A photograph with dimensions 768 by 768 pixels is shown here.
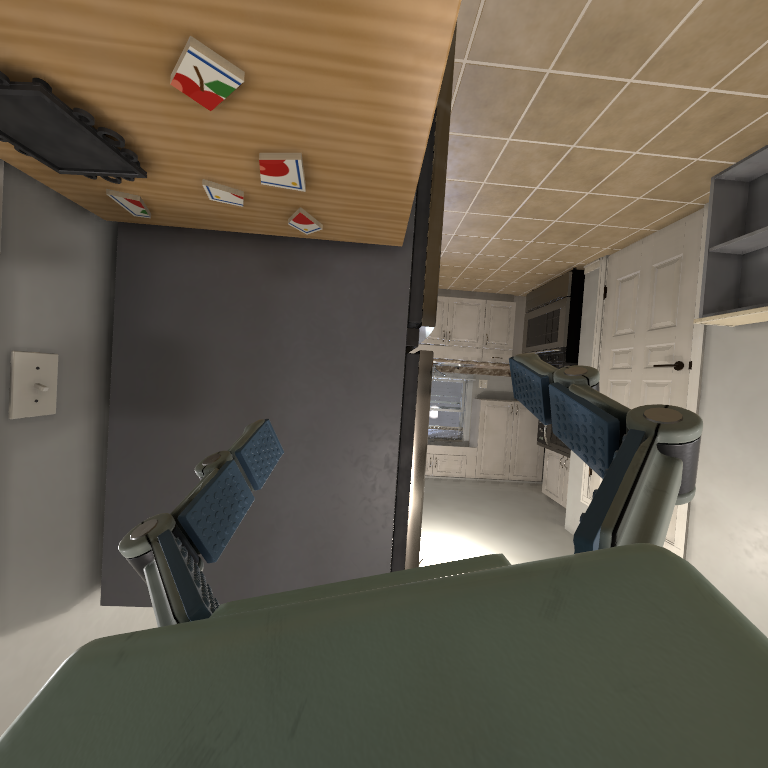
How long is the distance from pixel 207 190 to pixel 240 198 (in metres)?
0.05

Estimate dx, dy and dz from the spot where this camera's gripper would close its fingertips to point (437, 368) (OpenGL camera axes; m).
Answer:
(0.757, 0.234, -4.031)

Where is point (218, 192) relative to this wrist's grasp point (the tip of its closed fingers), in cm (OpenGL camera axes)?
(-27.5, 32.9, -31.7)

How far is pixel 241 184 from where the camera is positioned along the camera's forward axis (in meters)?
0.48

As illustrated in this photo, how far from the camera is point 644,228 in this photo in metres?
2.04

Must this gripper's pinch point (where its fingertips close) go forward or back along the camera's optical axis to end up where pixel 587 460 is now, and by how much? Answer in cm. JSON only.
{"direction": "back", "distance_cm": 6.4}

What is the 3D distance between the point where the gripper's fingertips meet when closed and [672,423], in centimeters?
11.7

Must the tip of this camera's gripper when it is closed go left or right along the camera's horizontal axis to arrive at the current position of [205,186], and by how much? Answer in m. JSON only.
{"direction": "left", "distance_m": 0.288}

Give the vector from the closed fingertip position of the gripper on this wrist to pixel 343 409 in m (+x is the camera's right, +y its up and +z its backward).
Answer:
(-0.096, -0.045, -0.514)

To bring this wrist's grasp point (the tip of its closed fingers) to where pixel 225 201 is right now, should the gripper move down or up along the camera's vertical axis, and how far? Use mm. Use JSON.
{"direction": "up", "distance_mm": 329}

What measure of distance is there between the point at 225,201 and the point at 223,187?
3.3 cm

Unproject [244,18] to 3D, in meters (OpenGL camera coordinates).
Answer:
(-0.118, 0.309, -0.250)

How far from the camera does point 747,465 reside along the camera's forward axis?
1475 mm

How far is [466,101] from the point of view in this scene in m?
1.20

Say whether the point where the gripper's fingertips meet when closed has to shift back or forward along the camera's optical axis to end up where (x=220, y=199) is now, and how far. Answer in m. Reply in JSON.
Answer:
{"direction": "forward", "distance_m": 0.337}

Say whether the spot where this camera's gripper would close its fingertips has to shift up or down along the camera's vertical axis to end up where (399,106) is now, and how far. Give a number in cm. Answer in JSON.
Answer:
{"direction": "up", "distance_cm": 31.5}

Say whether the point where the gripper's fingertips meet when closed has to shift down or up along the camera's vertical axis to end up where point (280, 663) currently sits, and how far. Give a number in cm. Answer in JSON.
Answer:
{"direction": "down", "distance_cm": 2.2}

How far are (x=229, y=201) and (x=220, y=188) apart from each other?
0.03 meters

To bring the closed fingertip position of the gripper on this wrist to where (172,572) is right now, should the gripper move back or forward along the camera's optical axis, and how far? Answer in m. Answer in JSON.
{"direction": "back", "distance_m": 0.088}

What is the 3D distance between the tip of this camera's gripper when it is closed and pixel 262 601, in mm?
122
